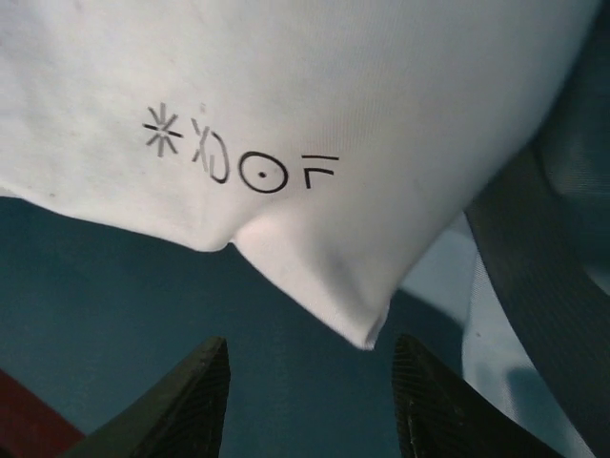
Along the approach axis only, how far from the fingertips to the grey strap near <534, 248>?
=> Around 2 cm to go.
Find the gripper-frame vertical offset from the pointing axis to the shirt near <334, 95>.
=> You'd move 6 cm up.
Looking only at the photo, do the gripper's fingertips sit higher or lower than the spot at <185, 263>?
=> In the photo, the gripper's fingertips appear lower than the spot at <185, 263>.
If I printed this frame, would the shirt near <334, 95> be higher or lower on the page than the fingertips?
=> In the frame, the shirt near <334, 95> appears higher than the fingertips.
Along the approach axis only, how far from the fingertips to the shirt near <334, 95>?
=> Around 2 cm to go.
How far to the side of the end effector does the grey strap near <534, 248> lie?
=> About 6 cm right, I think.
